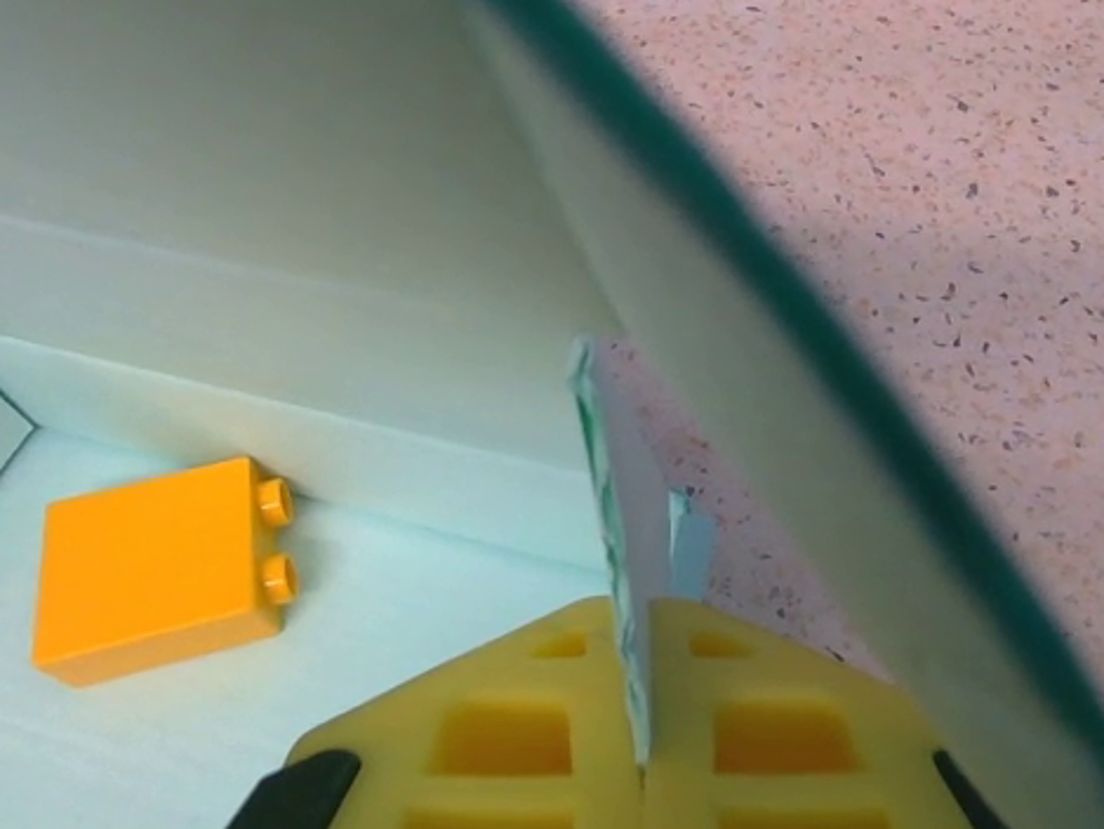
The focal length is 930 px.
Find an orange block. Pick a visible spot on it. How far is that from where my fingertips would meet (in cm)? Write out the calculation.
Where the fingertips would meet: pixel (643, 651), depth ≈ 9.3 cm
Orange block: pixel (158, 564), depth ≈ 16.8 cm
Forward = object depth - fingertip depth = 16.8 - 9.3 = 7.5 cm
Right of the fingertips ≈ -8.8 cm
Down from the fingertips ≈ 1.2 cm
Total distance = sqrt(forward^2 + right^2 + down^2) = sqrt(7.5^2 + (-8.8)^2 + 1.2^2) = 11.6 cm
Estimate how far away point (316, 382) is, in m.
0.14
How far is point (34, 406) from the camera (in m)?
0.19
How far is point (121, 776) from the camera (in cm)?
16.3
